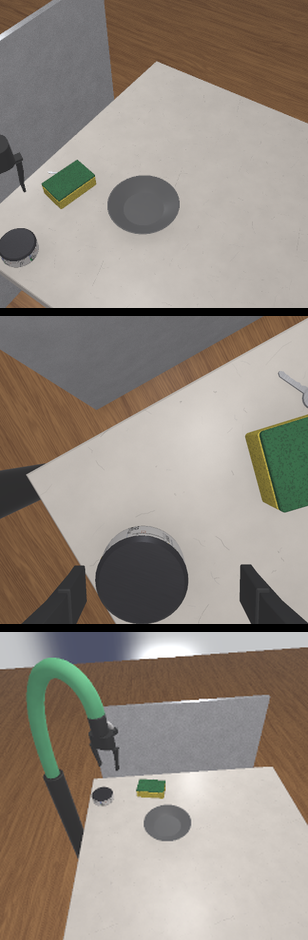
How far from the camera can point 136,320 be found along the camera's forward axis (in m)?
0.49

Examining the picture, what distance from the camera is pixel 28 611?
1082 millimetres

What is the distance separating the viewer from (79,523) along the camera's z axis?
24.6cm

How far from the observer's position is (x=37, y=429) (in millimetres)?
1002

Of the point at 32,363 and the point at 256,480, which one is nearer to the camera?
the point at 256,480

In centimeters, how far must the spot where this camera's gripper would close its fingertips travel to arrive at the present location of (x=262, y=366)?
21.6

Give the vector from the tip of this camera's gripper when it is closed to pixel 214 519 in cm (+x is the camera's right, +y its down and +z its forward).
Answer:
(5.7, -0.4, 13.0)

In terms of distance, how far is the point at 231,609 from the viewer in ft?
0.84

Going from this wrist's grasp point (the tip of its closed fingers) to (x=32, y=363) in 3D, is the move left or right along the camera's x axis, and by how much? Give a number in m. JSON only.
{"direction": "left", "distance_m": 0.232}

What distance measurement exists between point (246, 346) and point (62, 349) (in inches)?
31.32

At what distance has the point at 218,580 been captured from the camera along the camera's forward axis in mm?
252

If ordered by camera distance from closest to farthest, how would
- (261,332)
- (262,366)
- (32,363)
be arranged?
(262,366), (32,363), (261,332)

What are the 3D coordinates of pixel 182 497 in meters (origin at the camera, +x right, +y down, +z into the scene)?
(0.029, 0.028, 0.243)

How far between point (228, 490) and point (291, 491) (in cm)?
5.7

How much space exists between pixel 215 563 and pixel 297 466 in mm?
125

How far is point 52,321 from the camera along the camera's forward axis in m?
0.37

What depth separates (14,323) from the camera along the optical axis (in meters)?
0.34

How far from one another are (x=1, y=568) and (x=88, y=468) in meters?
1.11

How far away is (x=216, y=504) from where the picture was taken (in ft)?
0.80

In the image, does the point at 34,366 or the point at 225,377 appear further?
the point at 34,366

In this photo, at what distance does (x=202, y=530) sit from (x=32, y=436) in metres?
0.96

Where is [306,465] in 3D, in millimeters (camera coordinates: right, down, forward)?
(127, -4, 201)

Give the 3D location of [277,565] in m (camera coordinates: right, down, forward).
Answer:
(0.128, 0.100, 0.251)

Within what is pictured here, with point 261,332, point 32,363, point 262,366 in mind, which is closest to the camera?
point 262,366

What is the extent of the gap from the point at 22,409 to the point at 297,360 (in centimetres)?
103.4
